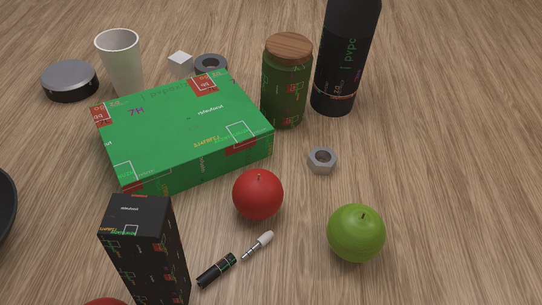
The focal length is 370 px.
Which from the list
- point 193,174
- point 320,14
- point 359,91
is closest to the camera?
point 193,174

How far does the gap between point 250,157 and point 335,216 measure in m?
0.163

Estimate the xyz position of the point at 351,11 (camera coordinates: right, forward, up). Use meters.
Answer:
(0.107, 0.498, 0.188)

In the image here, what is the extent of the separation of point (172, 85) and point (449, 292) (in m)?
0.473

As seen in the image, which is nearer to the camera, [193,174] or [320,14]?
[193,174]

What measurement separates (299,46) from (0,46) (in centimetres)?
59.1

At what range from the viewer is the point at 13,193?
0.446 meters

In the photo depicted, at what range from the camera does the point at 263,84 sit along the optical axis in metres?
0.561

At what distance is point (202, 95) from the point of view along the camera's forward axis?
567mm

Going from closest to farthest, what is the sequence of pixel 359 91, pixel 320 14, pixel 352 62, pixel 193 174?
pixel 193 174 < pixel 352 62 < pixel 359 91 < pixel 320 14

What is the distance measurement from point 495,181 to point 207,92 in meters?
0.456

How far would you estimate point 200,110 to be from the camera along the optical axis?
544mm

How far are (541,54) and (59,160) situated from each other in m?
0.960

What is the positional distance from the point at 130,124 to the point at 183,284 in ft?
0.803

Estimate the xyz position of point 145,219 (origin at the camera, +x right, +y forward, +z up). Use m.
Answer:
(-0.095, 0.282, -0.051)

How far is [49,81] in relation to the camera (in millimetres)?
601

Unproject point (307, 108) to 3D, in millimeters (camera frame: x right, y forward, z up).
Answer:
(64, 648, 76)

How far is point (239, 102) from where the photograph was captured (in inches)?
22.08

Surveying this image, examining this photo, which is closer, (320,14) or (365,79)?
(365,79)

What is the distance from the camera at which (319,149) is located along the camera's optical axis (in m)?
0.557

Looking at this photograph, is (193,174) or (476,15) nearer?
(193,174)

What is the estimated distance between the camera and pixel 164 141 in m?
0.499

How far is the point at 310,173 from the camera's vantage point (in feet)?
1.808
